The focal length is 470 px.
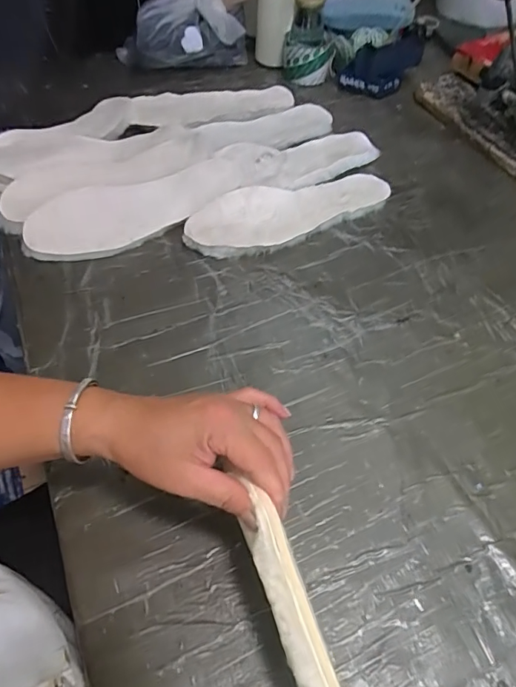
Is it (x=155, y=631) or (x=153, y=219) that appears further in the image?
(x=153, y=219)

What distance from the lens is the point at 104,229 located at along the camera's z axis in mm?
553

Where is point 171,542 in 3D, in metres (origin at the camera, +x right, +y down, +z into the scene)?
(-0.068, 0.157, 0.373)

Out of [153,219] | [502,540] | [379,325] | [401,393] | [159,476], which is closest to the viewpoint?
[159,476]

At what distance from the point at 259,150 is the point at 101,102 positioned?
0.840ft

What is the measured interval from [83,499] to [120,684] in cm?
13.4

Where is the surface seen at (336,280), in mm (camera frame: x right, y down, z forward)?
(92, -73, 548)

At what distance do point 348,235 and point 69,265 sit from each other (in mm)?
335

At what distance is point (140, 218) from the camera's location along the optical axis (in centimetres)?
56.7

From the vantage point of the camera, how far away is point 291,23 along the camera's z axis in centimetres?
77.5

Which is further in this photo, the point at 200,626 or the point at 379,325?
the point at 379,325

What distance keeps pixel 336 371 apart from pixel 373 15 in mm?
695

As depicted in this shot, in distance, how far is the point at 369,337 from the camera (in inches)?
19.68

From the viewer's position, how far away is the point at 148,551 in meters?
0.37

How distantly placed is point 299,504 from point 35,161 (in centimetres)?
53.4

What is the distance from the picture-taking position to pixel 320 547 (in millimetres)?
372

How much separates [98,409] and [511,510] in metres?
0.34

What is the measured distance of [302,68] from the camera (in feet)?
2.57

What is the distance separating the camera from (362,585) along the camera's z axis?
357mm

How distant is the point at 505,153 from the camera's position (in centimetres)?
68.4

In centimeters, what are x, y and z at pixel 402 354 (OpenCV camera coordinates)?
(14.8, 1.1, 48.5)

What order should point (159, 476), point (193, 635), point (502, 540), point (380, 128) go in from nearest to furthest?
point (159, 476)
point (193, 635)
point (502, 540)
point (380, 128)

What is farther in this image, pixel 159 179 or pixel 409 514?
pixel 159 179
